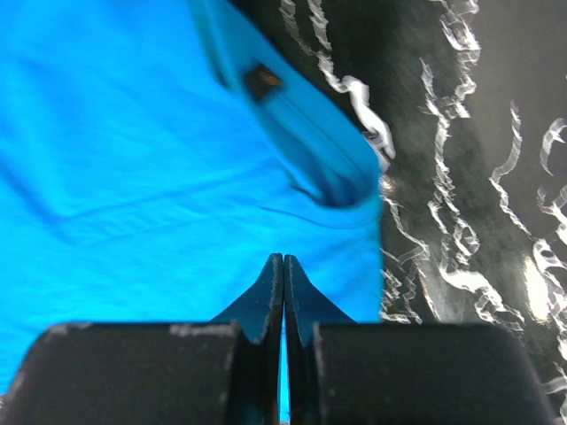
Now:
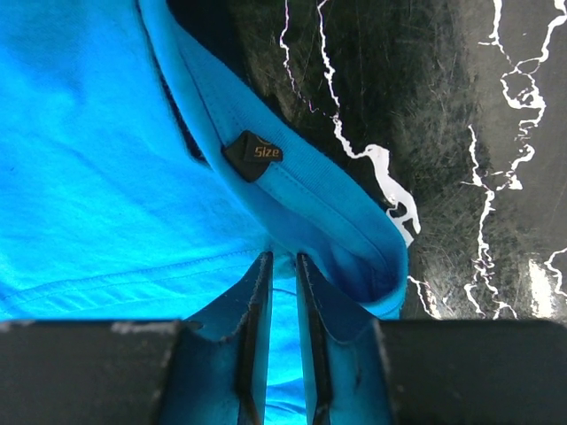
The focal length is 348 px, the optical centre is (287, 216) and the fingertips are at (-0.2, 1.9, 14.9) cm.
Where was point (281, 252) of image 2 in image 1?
[284, 174]
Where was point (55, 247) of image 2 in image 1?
[98, 174]
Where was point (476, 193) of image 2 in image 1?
[435, 122]
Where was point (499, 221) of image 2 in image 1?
[455, 147]
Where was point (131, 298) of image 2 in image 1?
[159, 223]
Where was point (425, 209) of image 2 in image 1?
[397, 136]
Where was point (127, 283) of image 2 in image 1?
[156, 208]
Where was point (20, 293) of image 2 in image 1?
[67, 220]
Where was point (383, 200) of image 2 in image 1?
[363, 129]
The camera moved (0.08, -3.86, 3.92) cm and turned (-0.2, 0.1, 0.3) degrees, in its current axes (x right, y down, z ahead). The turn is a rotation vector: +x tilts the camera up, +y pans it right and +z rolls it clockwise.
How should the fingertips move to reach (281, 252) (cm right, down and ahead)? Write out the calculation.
In image 1: (284, 174)
Lens distortion: small
Corrected for the turn = (284, 174) rotated by (0.2, -0.1, -0.3) degrees = (283, 173)
Disparity in y = 173 − 252 = -79 px
Pixels from centre = 173 − 216 = -43 px
Depth = (focal length × move down − pixels from centre × move ahead) / disparity = (348 × (-3.86) − (-43) × 3.92) / (-79) = (-1343.28 − (-168.56)) / (-79) = -1174.72 / (-79) = 14.9 cm
Right of the camera = (x − centre x) × depth / focal length = (281 − 287) × 14.9 / 348 = -0.3 cm
Down from the camera = (y − centre y) × depth / focal length = (252 − 216) × 14.9 / 348 = 1.5 cm
Offset = (right, down, depth) − fingertips = (-0.3, 1.5, 14.9) − (-0.2, 1.9, 14.9) = (-0.1, -0.4, 0.0) cm
Between the fingers? yes
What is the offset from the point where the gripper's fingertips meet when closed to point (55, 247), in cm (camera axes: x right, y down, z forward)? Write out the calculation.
In image 1: (98, 174)
Lens distortion: small
Corrected for the turn = (98, 174) rotated by (0.2, -0.1, -0.3) degrees = (97, 174)
Disparity in y = 174 − 247 = -73 px
Pixels from centre = 174 − 216 = -42 px
Depth = (focal length × move down − pixels from centre × move ahead) / disparity = (348 × (-3.86) − (-42) × 3.92) / (-73) = (-1343.28 − (-164.64)) / (-73) = -1178.64 / (-73) = 16.1 cm
Right of the camera = (x − centre x) × depth / focal length = (55 − 287) × 16.1 / 348 = -10.7 cm
Down from the camera = (y − centre y) × depth / focal length = (247 − 216) × 16.1 / 348 = 1.4 cm
Offset = (right, down, depth) − fingertips = (-10.7, 1.4, 16.1) − (-0.2, 1.9, 14.9) = (-10.5, -0.5, 1.2) cm
Between the fingers? no
